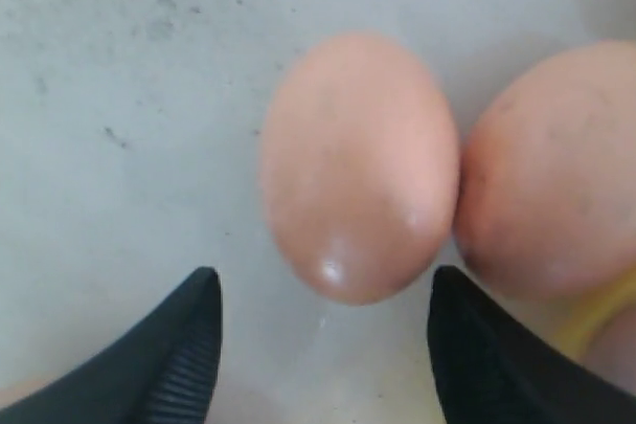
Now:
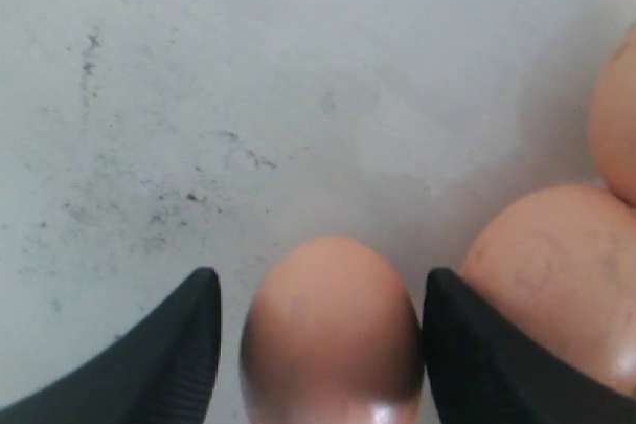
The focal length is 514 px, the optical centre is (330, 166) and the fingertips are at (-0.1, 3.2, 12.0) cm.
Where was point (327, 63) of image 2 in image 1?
out of view
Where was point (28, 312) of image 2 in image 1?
[9, 87]
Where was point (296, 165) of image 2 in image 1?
out of view
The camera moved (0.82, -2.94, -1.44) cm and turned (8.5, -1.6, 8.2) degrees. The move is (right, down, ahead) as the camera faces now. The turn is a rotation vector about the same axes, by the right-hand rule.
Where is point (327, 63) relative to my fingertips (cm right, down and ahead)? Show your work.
In image 1: out of view, so can't triangulate
Depth ~ 13.6 cm
Right of the camera = (x - centre x) * depth / focal length = (327 - 330) * 13.6 / 514 = -0.1 cm
Down from the camera = (y - centre y) * depth / focal length = (63 - 166) * 13.6 / 514 = -2.7 cm
Offset = (right, down, depth) - fingertips = (-0.1, -2.7, 13.6) - (-0.1, 3.2, 12.0) = (0.0, -5.9, 1.6) cm
Between the fingers? no
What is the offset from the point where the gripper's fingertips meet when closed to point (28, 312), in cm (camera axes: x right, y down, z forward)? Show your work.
In image 1: (9, 87)
Lens distortion: small
Without the rotation = (9, 87) rotated by (-8.5, 1.6, -8.2) degrees = (28, 209)
Shift in y = 209 - 312 = -103 px
Pixels from centre = 209 - 166 = 43 px
Depth = (focal length * move down - pixels from centre * move ahead) / shift = (514 * (-2.94) - 43 * (-1.44)) / (-103) = (-1511.16 - (-61.92)) / (-103) = -1449.24 / (-103) = 14.1 cm
Right of the camera = (x - centre x) * depth / focal length = (28 - 330) * 14.1 / 514 = -8.3 cm
Down from the camera = (y - centre y) * depth / focal length = (312 - 166) * 14.1 / 514 = 4.0 cm
Offset = (right, down, depth) - fingertips = (-8.3, 4.0, 14.1) - (-0.1, 3.2, 12.0) = (-8.2, 0.8, 2.1) cm
Between the fingers? no
